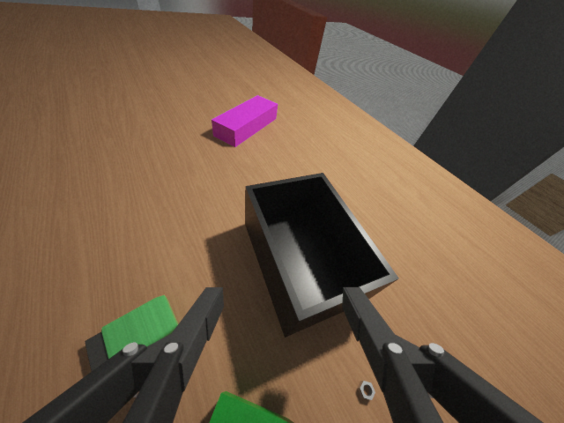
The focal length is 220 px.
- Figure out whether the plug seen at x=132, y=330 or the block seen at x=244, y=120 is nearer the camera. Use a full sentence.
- Between the block seen at x=244, y=120 and the plug seen at x=132, y=330, the one closer to the camera is the plug.
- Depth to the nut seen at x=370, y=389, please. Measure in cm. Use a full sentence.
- The distance between the lens and the nut seen at x=370, y=389 is 15.5 cm.
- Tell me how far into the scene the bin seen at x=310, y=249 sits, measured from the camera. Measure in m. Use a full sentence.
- The camera sees the bin seen at x=310, y=249 at a depth of 0.220 m.
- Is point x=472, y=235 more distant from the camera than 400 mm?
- No
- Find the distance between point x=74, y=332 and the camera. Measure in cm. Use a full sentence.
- The z-distance from the camera to point x=74, y=332 is 15.4 cm.
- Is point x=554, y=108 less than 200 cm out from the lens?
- Yes
